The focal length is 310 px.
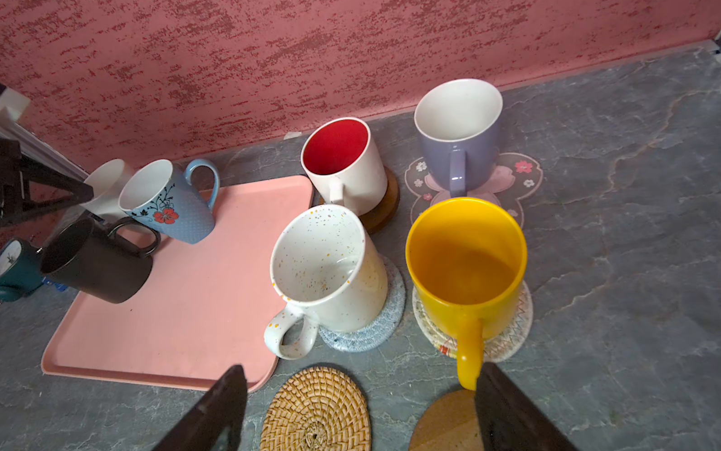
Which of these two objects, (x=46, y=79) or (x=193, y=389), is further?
(x=46, y=79)

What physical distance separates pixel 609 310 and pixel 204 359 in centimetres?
40.7

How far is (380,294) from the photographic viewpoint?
0.289 metres

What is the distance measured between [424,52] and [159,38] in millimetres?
387

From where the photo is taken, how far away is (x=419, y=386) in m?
0.279

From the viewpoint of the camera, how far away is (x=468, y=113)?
34.2 cm

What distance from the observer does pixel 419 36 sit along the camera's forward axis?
15.93 inches

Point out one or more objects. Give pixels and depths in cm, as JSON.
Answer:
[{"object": "grey crochet coaster", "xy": [369, 336], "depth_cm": 30.9}, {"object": "amber-brown disc", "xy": [391, 201], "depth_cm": 37.8}, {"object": "pink flower coaster", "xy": [521, 175], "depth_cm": 34.7}, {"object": "beige woven coaster", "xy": [511, 336], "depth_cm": 27.0}]

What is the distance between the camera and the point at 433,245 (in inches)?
10.35

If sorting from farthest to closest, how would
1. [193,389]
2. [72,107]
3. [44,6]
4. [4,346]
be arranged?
[72,107]
[4,346]
[44,6]
[193,389]

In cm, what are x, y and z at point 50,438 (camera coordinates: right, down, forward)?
(-37.3, 23.9, 37.5)

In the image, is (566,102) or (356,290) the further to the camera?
(566,102)

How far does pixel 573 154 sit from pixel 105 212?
0.624 m

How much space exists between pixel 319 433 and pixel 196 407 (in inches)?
9.51

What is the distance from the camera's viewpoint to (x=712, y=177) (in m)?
0.286

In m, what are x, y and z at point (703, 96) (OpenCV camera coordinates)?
(0.368, -0.130, 0.327)

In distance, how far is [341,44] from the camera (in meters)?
0.421

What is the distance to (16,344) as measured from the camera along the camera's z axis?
0.484 metres
